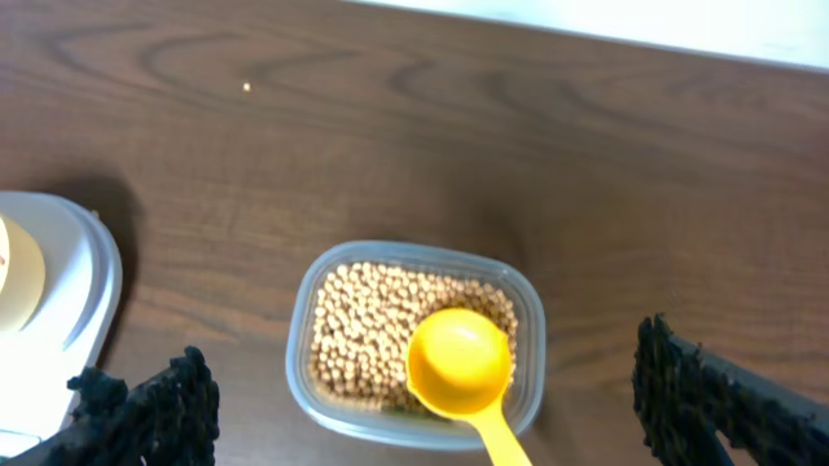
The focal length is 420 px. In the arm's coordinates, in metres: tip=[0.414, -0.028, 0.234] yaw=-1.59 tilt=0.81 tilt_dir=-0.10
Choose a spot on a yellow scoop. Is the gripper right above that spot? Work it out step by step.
Yellow scoop: pixel (459, 361)
Going straight down, the gripper lands at: (386, 392)
Error right in the image ≈ 0.046 m
Error up in the image ≈ 0.018 m
Image right, in the arm's axes = (cos(yaw), sin(yaw)) = (cos(-1.59), sin(-1.59)) = (-0.019, -1.000)
Image up, in the arm's axes = (-sin(yaw), cos(yaw)) = (1.000, -0.019)
Move = error right × image right + error up × image up = 0.046 × (-0.019, -1.000) + 0.018 × (1.000, -0.019) = (0.017, -0.046) m
Target = tip + move = (0.414, -0.028) + (0.017, -0.046) = (0.431, -0.074) m
Length of the move = √(0.017² + (-0.046)²) = 0.049 m
Lined up (within 0.02 m)? 0.049 ≥ 0.02, so no
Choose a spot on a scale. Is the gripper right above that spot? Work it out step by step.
Scale: pixel (47, 351)
Going straight down, the gripper lands at: (386, 392)
Error right in the image ≈ -0.227 m
Error up in the image ≈ 0.023 m
Image right, in the arm's axes = (cos(yaw), sin(yaw)) = (cos(-1.59), sin(-1.59)) = (-0.019, -1.000)
Image up, in the arm's axes = (-sin(yaw), cos(yaw)) = (1.000, -0.019)
Move = error right × image right + error up × image up = -0.227 × (-0.019, -1.000) + 0.023 × (1.000, -0.019) = (0.027, 0.227) m
Target = tip + move = (0.414, -0.028) + (0.027, 0.227) = (0.441, 0.199) m
Length of the move = √(0.027² + 0.227²) = 0.229 m
Lined up (within 0.02 m)? 0.229 ≥ 0.02, so no
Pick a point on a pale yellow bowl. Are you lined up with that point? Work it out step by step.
Pale yellow bowl: pixel (21, 256)
Going straight down, the gripper lands at: (386, 392)
Error right in the image ≈ -0.230 m
Error up in the image ≈ 0.076 m
Image right, in the arm's axes = (cos(yaw), sin(yaw)) = (cos(-1.59), sin(-1.59)) = (-0.019, -1.000)
Image up, in the arm's axes = (-sin(yaw), cos(yaw)) = (1.000, -0.019)
Move = error right × image right + error up × image up = -0.230 × (-0.019, -1.000) + 0.076 × (1.000, -0.019) = (0.080, 0.229) m
Target = tip + move = (0.414, -0.028) + (0.080, 0.229) = (0.494, 0.201) m
Length of the move = √(0.080² + 0.229²) = 0.243 m
Lined up (within 0.02 m)? 0.243 ≥ 0.02, so no
